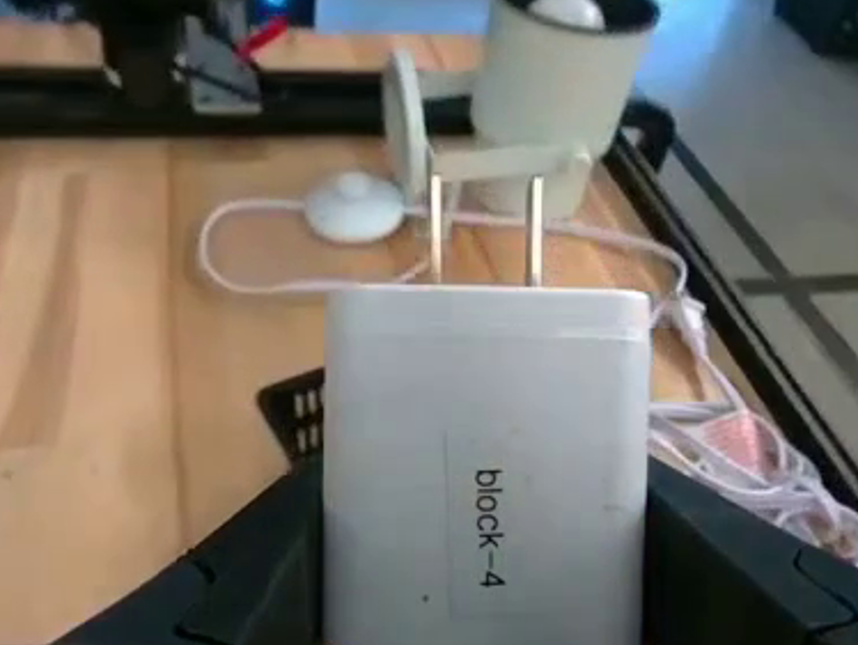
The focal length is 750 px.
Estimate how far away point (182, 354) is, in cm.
42.3
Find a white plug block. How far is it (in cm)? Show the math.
Position in the image: (489, 377)
Edges: (325, 472), (646, 481)
Span in the image = sqrt((646 - 325)^2 + (481 - 472)^2) = 321 px
Actual span ≈ 3.8 cm
Distance = focal length * actual span / span in the image = 750 * 3.8 / 321 = 8.9 cm
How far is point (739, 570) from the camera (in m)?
0.070
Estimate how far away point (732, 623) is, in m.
0.071
